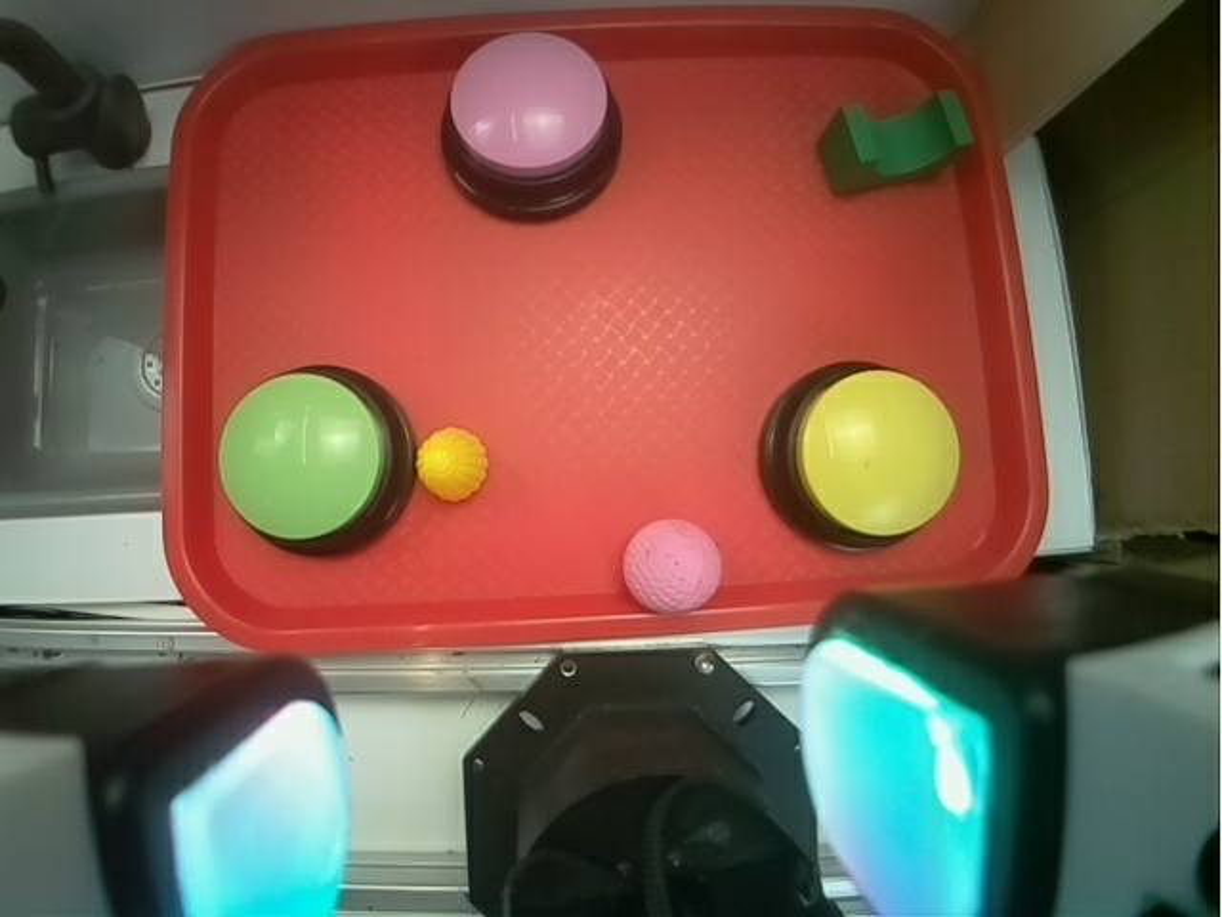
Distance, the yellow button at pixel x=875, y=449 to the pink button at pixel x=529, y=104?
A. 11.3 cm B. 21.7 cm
B. 21.7 cm
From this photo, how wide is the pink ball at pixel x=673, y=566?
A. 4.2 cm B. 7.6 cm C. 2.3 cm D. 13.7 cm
A. 4.2 cm
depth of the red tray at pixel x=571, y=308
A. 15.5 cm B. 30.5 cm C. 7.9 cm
B. 30.5 cm
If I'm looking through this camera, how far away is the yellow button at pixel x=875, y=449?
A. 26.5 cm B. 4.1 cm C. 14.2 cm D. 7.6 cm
A. 26.5 cm
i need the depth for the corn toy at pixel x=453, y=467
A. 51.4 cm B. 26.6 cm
B. 26.6 cm
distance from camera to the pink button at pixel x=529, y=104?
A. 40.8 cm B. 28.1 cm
B. 28.1 cm
